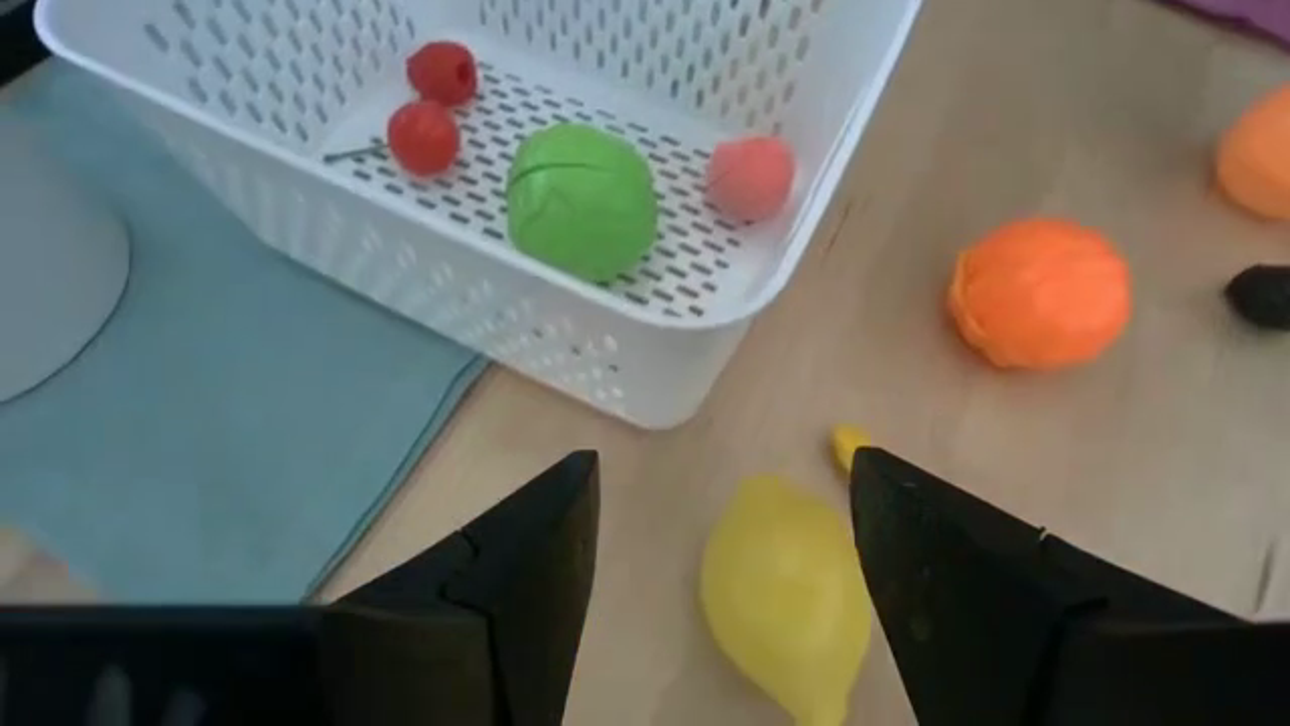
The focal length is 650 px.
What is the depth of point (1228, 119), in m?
0.289
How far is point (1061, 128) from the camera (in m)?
0.281
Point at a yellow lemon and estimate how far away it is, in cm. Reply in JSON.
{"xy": [781, 585], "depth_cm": 15.1}
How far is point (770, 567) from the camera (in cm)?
15.3
